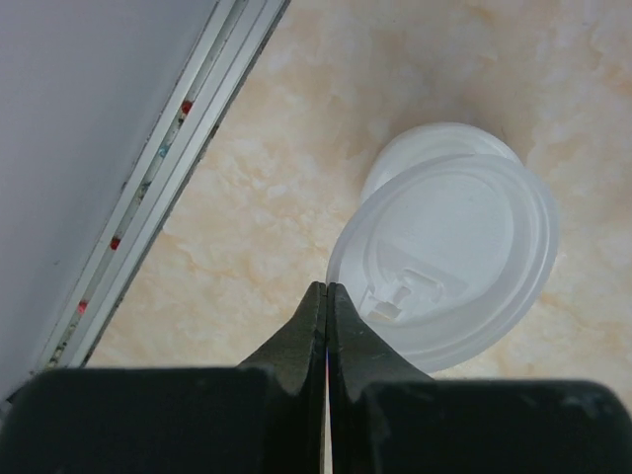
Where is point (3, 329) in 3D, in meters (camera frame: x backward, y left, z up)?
(-0.341, 0.247, -0.073)

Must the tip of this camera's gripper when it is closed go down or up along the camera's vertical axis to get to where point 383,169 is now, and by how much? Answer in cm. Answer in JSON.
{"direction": "up", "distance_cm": 5.9}

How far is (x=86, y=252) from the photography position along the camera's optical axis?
1.250 ft

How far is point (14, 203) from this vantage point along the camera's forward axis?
0.827ft

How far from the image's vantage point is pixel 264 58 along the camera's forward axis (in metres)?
0.265

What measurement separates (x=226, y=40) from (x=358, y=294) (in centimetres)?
21.4

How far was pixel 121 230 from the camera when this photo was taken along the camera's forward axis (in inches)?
14.34

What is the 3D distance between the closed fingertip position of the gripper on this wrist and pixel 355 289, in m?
0.017

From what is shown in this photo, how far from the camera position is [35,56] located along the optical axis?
196mm

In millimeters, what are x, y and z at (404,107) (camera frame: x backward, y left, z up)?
(-259, -54, 79)

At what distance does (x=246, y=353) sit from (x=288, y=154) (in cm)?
16.3

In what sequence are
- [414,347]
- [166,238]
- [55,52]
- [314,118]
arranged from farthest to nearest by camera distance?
[166,238]
[314,118]
[55,52]
[414,347]

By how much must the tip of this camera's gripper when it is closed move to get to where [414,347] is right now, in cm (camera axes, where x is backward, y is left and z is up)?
(-2.5, -3.6, -2.6)

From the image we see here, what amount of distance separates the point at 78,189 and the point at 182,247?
0.268 ft

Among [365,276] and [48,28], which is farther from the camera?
[48,28]

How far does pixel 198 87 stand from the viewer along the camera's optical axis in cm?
31.4

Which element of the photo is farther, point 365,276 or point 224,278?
point 224,278

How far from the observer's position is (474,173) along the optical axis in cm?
14.8

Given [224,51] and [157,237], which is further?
[157,237]

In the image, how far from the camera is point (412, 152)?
239 mm

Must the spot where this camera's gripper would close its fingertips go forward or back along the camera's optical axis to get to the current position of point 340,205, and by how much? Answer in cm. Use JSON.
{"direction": "forward", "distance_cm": 13.8}

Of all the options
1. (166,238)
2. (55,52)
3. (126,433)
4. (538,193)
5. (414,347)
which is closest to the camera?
(126,433)

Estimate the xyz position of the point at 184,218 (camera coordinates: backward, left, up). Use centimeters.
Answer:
(-31.2, 9.5, 1.3)

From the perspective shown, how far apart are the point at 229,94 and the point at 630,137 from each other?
0.811 feet

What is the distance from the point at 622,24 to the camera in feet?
0.732

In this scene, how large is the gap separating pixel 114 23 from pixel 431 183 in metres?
0.192

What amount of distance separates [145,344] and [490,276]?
296 mm
